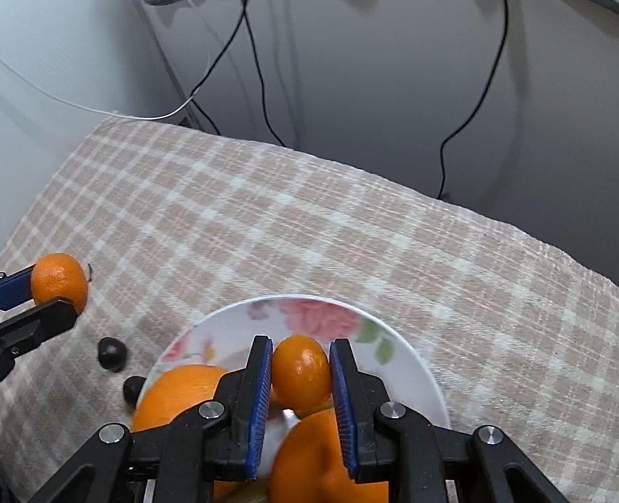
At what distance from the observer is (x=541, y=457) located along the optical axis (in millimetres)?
139

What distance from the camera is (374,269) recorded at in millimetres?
223

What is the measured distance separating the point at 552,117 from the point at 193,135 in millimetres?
379

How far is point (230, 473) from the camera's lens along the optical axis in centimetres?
6.3

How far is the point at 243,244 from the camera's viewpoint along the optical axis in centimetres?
24.9

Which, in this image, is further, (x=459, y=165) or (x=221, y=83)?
(x=221, y=83)

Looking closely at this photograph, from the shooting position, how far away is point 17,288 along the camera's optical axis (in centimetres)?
13.1

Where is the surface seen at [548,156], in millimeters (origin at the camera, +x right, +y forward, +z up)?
(265, 279, 107)

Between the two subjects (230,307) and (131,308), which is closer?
(230,307)

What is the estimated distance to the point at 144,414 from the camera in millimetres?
125

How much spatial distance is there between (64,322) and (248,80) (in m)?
0.427

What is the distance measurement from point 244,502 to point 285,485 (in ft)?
0.129

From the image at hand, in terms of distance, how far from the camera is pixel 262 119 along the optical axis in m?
0.495

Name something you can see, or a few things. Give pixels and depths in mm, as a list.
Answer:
- floral bowl [407,354]: 161 mm
- kumquat [302,370]: 114 mm

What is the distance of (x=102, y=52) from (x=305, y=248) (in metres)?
0.449

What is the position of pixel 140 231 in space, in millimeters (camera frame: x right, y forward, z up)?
(-155, 272, 20)

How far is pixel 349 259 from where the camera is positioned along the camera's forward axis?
9.04 inches

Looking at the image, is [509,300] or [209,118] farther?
[209,118]
